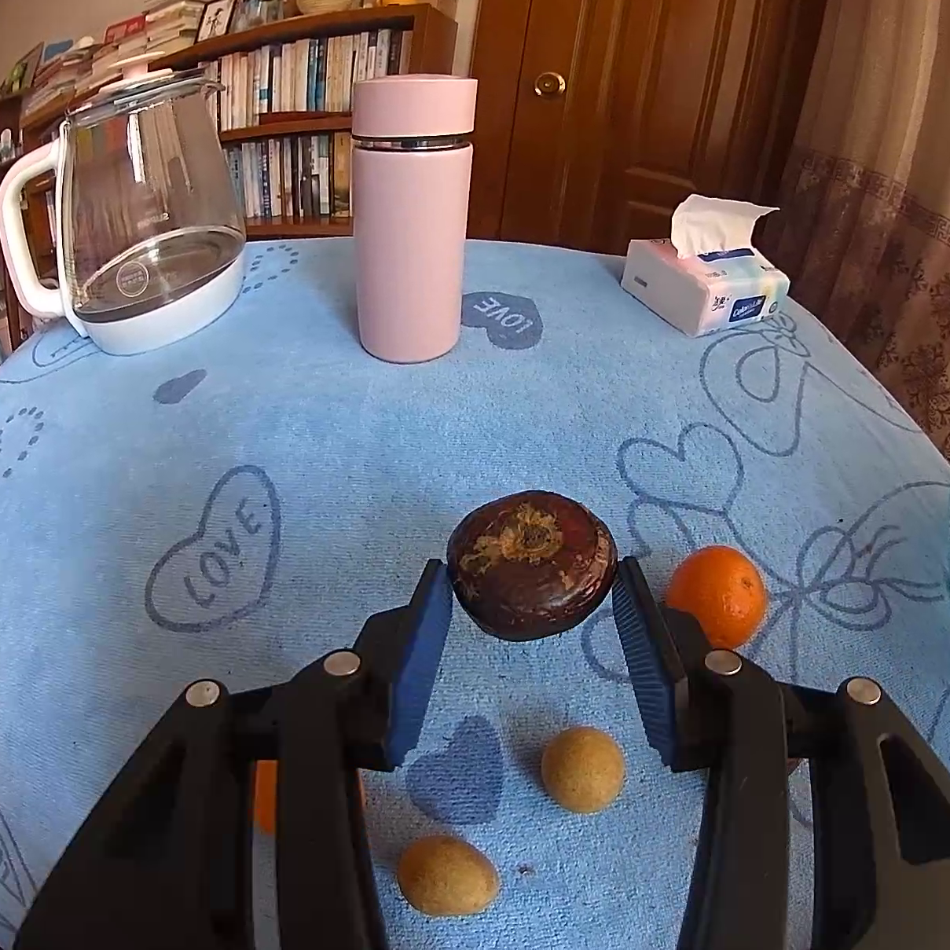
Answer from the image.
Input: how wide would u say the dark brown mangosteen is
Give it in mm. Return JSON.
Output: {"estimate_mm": 40}
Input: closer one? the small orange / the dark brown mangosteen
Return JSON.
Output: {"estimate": "dark brown mangosteen"}
